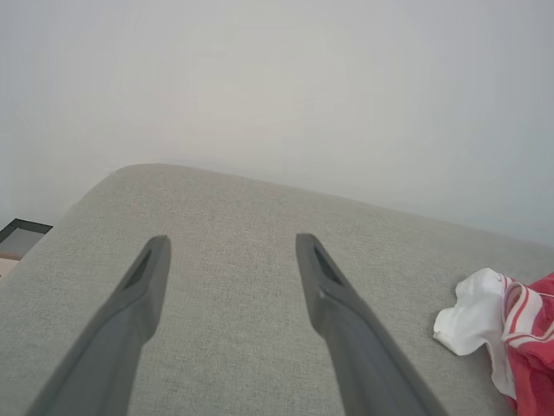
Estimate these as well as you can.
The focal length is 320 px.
Which one is closer up, pixel [539, 152] or pixel [264, 212]?
=> Pixel [264, 212]
Which has the larger distance to the camera, pixel [360, 20] or pixel [282, 297]?
=> Pixel [360, 20]
If you measured straight from pixel [282, 297] to pixel [539, 152] with a ruler, what would you get? Round it. Spell it out.
=> Sixty-five centimetres
i need the depth for pixel [193, 239]
Round it. Spell it out.
=> Thirty-five centimetres
camera to pixel [399, 116] distance pls
Round it. Spell it out.
=> Sixty centimetres
Tell me the distance between the camera and pixel [11, 378]. Round it. Spell it out.
=> Twenty-two centimetres
